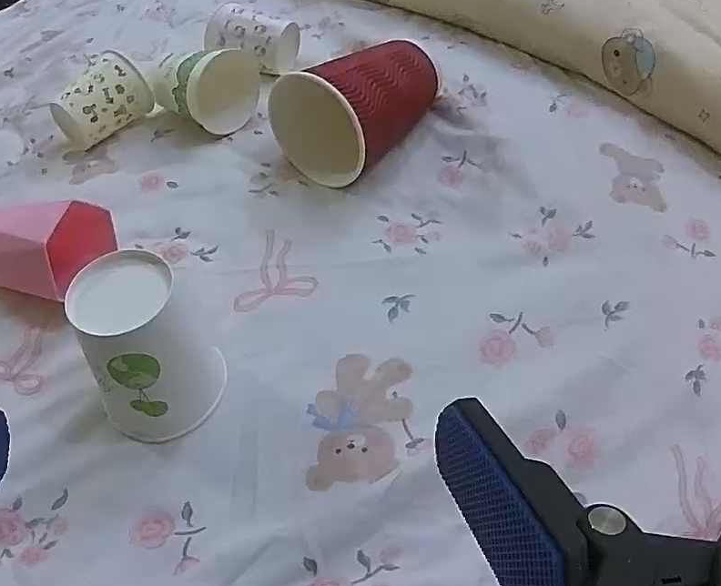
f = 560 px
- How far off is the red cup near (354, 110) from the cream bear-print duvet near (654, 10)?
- About 30.4 cm.
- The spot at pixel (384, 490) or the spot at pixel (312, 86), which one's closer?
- The spot at pixel (384, 490).
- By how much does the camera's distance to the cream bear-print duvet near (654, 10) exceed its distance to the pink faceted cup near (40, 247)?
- About 12.1 cm.
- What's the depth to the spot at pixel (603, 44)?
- About 40.3 cm.
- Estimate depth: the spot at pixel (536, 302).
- About 32.1 cm.
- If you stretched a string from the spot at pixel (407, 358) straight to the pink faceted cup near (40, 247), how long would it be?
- About 21.4 cm.
